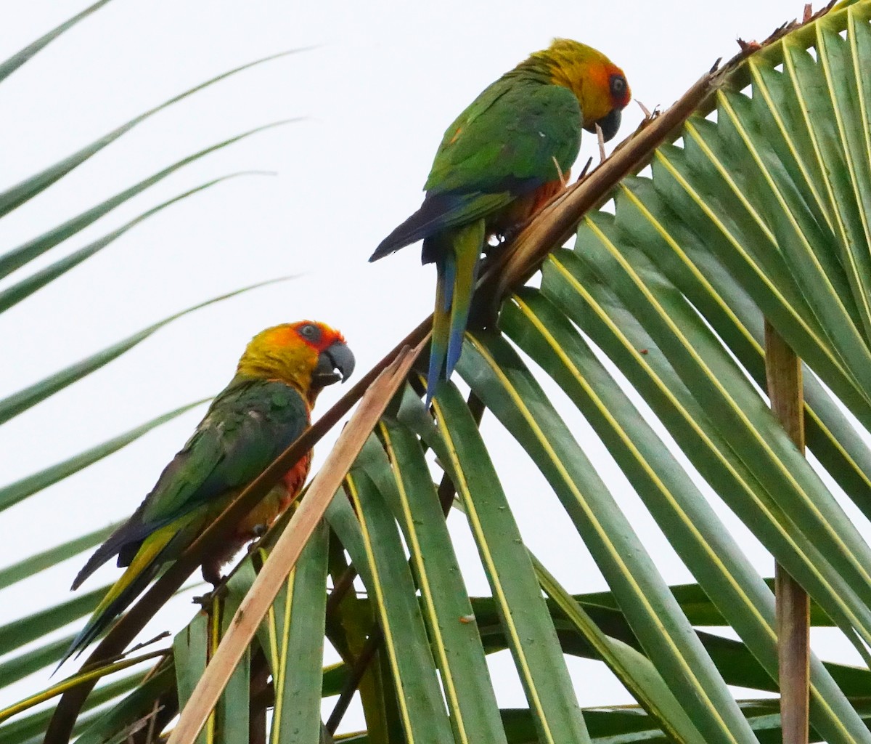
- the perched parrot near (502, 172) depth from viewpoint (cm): 100.6
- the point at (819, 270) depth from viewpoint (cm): 66.5
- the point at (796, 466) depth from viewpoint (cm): 64.8
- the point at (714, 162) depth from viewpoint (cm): 71.9
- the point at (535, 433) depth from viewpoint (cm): 68.9
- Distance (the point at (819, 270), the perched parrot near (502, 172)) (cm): 37.3
